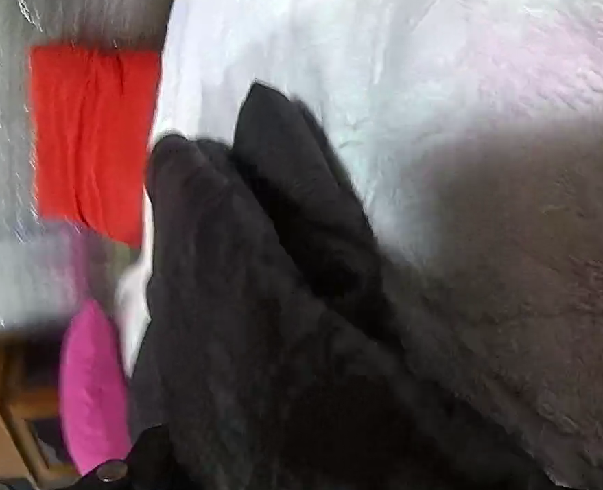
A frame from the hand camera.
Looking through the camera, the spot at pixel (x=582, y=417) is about 6.8 centimetres away.
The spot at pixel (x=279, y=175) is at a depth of 16.1 centimetres.
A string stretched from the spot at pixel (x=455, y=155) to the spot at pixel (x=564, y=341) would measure 5.3 centimetres.
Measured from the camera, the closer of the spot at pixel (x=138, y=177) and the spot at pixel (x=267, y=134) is the spot at pixel (x=267, y=134).
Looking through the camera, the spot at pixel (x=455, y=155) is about 10.1 centimetres away.
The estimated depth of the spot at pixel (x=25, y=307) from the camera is 101.5 centimetres.
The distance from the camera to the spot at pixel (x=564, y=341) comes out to 7.4 centimetres.
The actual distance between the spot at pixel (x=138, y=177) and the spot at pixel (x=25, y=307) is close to 64.1 centimetres.
